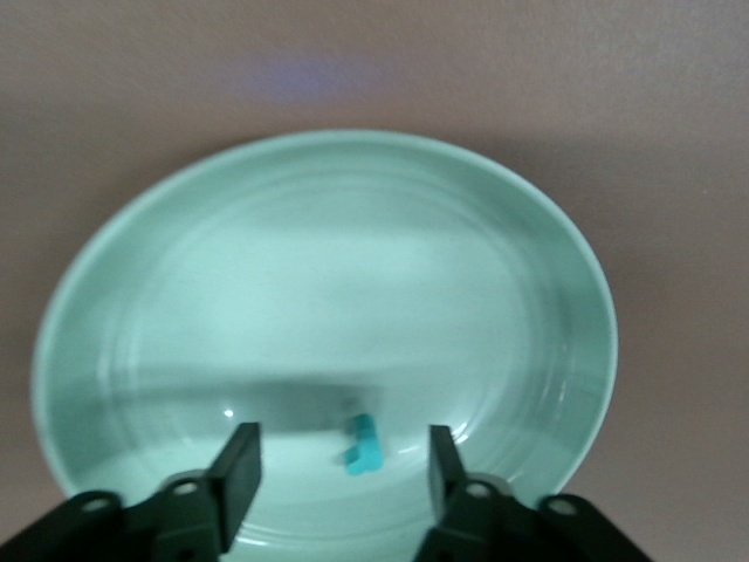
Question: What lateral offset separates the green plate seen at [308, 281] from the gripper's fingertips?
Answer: Left 13mm.

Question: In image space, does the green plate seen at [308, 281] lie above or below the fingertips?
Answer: Above.

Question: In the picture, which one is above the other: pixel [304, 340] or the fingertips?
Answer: Pixel [304, 340].

